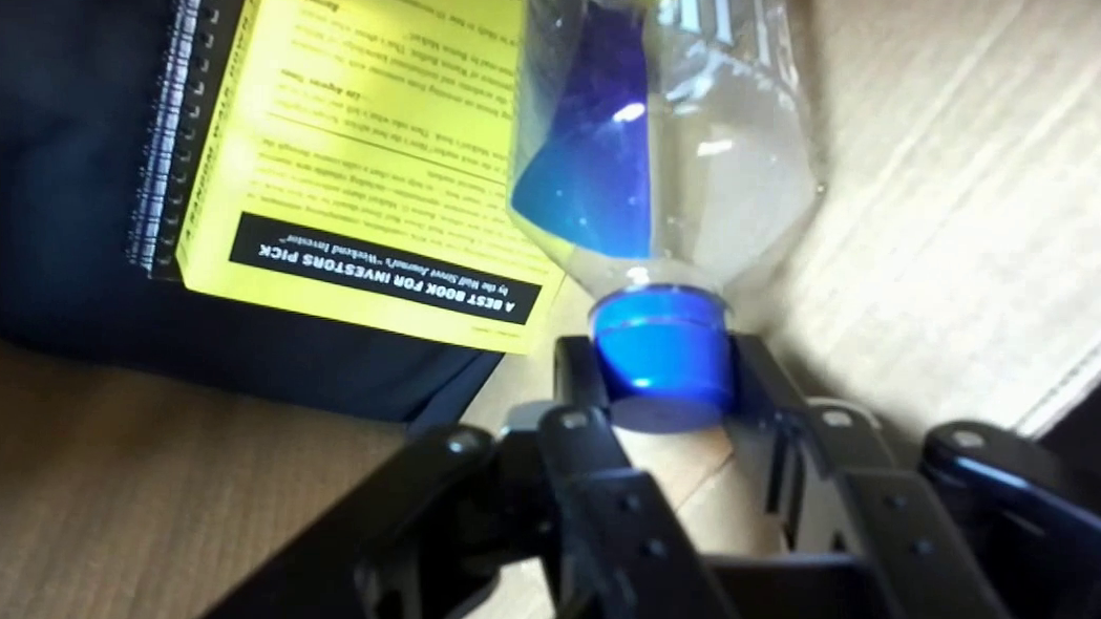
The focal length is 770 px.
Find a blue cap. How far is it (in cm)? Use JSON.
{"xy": [659, 325], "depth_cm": 15.2}
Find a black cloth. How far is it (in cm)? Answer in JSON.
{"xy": [5, 21], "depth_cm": 25.8}
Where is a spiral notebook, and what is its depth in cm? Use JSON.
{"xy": [323, 197], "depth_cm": 28.0}
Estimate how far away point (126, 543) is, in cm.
30.0
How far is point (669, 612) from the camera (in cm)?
7.7
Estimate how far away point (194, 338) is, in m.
0.35
